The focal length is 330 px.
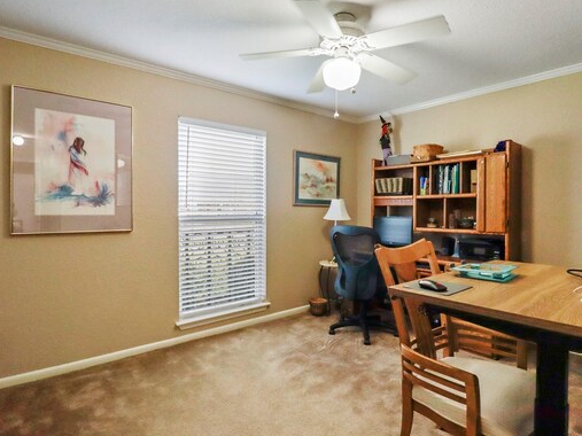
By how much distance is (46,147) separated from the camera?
2.27 m

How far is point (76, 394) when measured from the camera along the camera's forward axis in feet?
6.80

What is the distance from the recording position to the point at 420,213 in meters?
3.56

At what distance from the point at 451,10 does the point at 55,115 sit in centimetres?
265

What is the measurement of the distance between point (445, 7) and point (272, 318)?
2971mm

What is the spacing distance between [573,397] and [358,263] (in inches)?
65.0

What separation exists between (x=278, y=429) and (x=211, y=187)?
6.83 ft

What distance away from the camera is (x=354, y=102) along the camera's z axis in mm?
3673

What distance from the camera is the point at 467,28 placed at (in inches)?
85.3

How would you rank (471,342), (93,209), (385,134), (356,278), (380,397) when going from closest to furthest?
(471,342) → (380,397) → (93,209) → (356,278) → (385,134)

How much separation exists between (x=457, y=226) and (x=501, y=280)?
6.40 feet

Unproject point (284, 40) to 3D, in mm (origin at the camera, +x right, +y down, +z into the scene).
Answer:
(-50, -1229, 2324)

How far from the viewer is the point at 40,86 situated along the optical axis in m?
2.25

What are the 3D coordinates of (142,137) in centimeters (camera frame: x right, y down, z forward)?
(-121, -66, 269)

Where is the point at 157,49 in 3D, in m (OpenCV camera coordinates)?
(-0.98, -1.23, 2.44)

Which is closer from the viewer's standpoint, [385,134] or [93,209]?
[93,209]

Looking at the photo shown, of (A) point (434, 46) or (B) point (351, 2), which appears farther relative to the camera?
(A) point (434, 46)

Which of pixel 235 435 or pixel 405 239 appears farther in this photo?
pixel 405 239

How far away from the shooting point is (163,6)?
6.31 feet

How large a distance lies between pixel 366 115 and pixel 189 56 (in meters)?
2.37

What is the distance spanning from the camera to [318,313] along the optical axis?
368 cm

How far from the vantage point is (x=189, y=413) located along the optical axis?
1.89 m

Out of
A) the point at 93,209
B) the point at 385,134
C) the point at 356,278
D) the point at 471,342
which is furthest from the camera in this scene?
the point at 385,134
